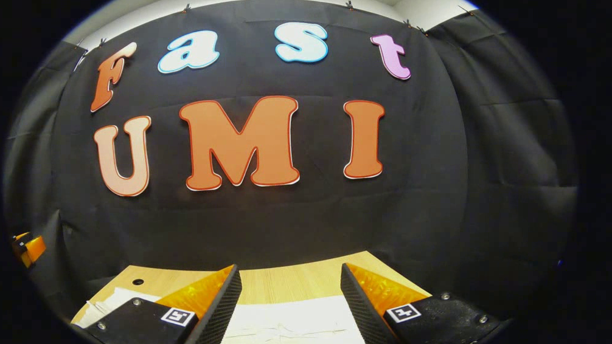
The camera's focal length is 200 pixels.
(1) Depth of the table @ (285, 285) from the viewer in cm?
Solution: 57.5
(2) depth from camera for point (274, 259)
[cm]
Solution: 68.3
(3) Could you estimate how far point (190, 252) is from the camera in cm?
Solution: 58.6
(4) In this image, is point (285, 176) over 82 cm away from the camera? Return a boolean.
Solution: false
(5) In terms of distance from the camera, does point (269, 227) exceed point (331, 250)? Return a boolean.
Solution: false
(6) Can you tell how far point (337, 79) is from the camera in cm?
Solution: 58.1
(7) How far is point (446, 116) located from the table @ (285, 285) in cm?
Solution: 98.3
